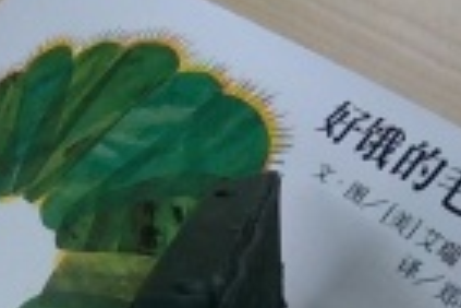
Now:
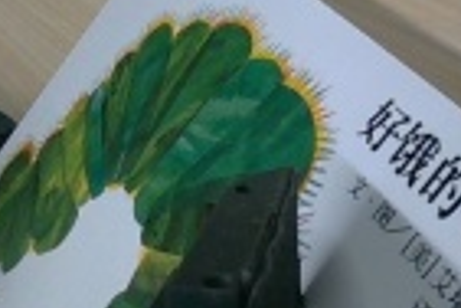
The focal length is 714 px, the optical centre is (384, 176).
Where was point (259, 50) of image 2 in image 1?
[189, 65]
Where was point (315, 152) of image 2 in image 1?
[270, 147]
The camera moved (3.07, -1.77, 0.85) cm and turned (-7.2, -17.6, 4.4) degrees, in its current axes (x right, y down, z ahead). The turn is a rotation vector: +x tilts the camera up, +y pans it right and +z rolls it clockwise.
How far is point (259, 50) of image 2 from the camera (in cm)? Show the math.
Match in image 1: (189, 65)
Lens distortion: small
Without the rotation = (189, 65) rotated by (7.2, 17.6, -4.4) degrees = (400, -17)
Disparity in x = 400 − 259 = 141 px
Pixels from centre = 400 − 384 = 16 px
Depth = (focal length × move right − pixels from centre × move ahead) ÷ disparity = (714 × 3.07 − 16 × 0.85) ÷ 141 = (2191.98 − 13.6) ÷ 141 = 2178.38 ÷ 141 = 15.4 cm
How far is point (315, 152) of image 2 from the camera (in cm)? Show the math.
Match in image 1: (270, 147)
Lens distortion: small
Without the rotation = (270, 147) rotated by (7.2, 17.6, -4.4) degrees = (486, 56)
Disparity in x = 486 − 315 = 171 px
Pixels from centre = 486 − 384 = 102 px
Depth = (focal length × move right − pixels from centre × move ahead) ÷ disparity = (714 × 3.07 − 102 × 0.85) ÷ 171 = (2191.98 − 86.7) ÷ 171 = 2105.28 ÷ 171 = 12.3 cm
